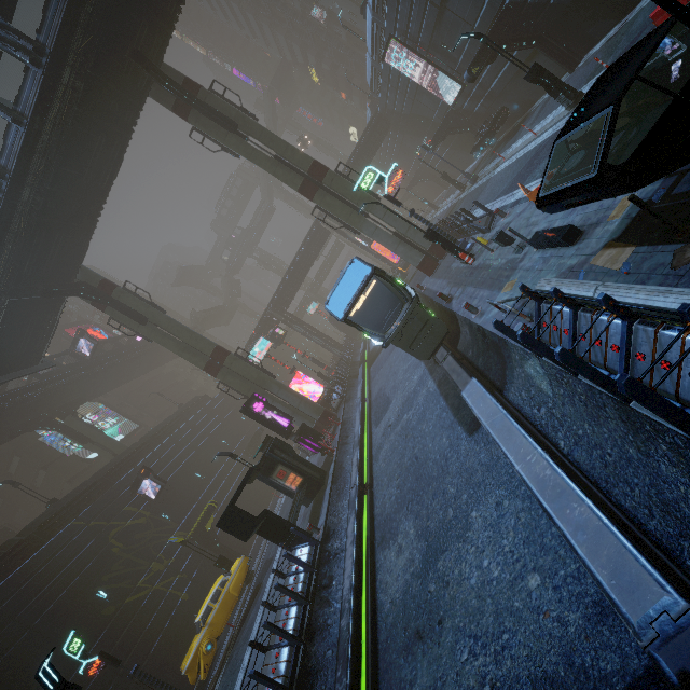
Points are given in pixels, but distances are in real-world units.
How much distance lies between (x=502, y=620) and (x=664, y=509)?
3.27m

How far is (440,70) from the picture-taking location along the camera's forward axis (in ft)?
82.6

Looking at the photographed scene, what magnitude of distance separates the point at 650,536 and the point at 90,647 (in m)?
26.5

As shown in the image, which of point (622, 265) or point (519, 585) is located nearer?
point (519, 585)

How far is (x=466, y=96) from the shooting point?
2702cm

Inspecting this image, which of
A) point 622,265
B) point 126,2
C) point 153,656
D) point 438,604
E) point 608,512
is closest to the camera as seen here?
point 608,512

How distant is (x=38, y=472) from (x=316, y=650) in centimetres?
4303

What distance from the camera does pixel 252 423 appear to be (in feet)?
147

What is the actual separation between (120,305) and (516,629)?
27.1 m

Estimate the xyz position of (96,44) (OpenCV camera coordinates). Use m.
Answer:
(-11.64, -14.06, 16.16)

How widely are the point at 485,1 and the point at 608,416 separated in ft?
80.0

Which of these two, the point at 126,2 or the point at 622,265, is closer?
the point at 622,265

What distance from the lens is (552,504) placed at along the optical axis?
5.39m

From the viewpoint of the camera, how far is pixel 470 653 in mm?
6109

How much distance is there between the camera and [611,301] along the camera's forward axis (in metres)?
4.37

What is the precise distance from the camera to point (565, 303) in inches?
219

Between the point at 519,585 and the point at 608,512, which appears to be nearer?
the point at 608,512

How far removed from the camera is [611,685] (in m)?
4.16

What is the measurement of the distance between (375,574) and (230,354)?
59.3ft

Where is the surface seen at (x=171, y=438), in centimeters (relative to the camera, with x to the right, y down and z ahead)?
(-1721, 928, 3431)

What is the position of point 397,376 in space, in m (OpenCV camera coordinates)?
(3.20, 1.95, 21.11)

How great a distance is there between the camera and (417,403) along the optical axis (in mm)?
15367

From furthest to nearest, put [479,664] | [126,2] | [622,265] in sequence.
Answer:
[126,2], [622,265], [479,664]
